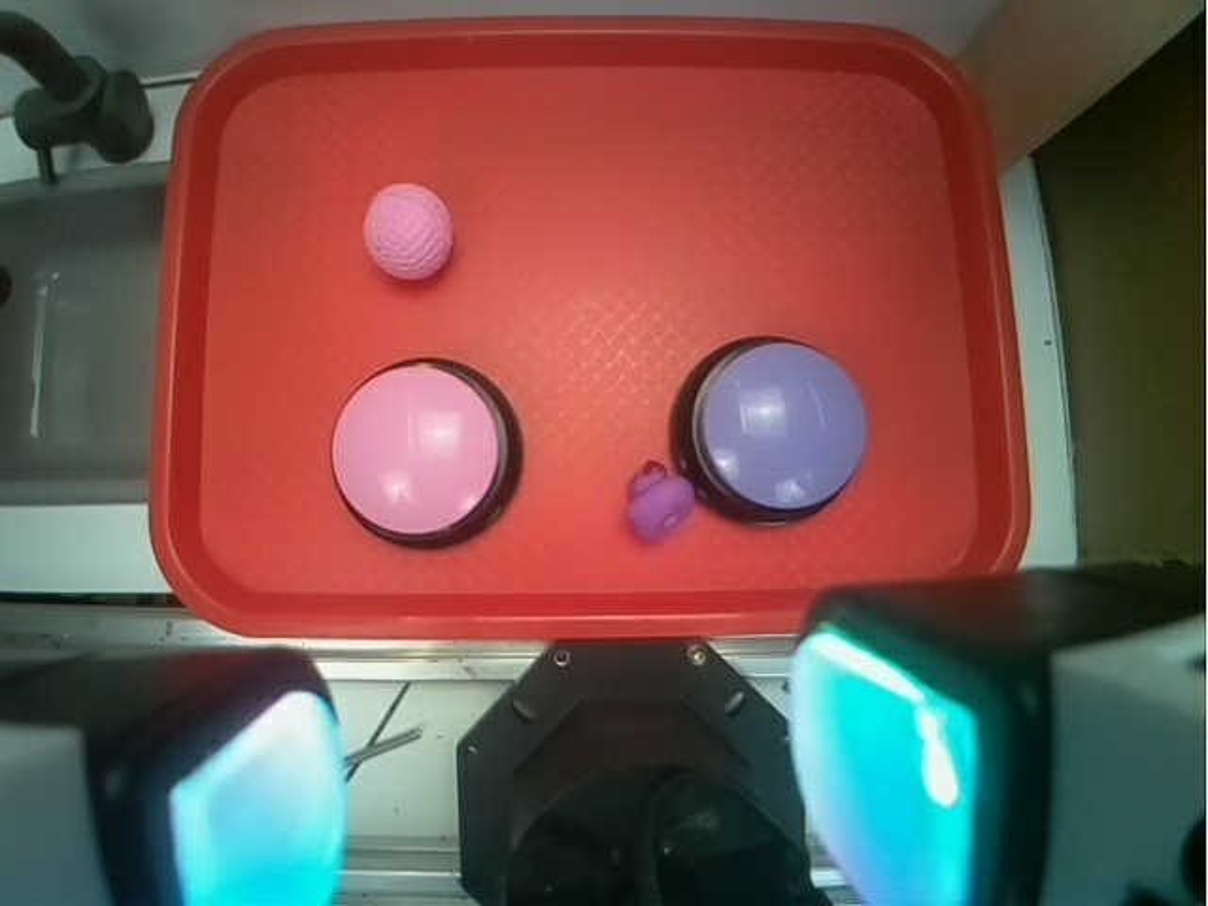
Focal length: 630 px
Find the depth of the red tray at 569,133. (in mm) It's 312 millimeters away.
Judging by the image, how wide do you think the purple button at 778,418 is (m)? About 0.075 meters.
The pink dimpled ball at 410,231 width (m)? Just about 0.039 meters.
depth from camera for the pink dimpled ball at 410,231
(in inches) Close to 10.7 inches.
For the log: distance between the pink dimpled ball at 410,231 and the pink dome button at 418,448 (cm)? Somewhere around 9.7 centimeters.
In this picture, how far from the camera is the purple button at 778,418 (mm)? Its depth is about 263 millimeters.
